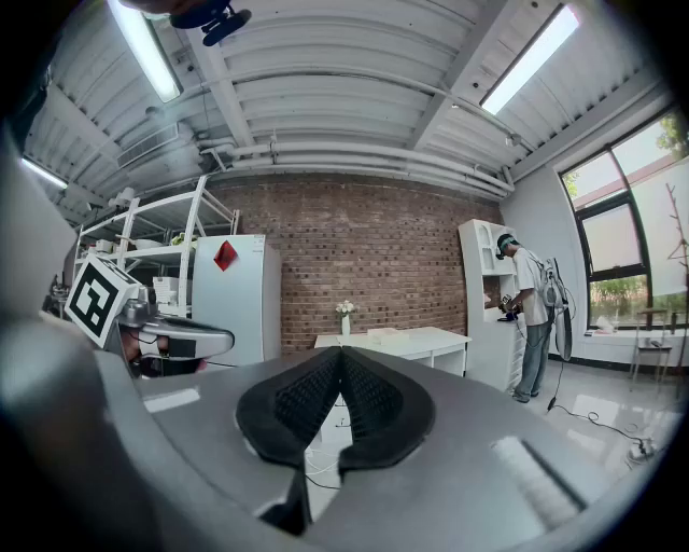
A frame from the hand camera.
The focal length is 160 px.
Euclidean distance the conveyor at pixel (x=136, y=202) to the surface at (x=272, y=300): not in this picture
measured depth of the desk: 1.17 meters
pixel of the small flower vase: (x=346, y=318)
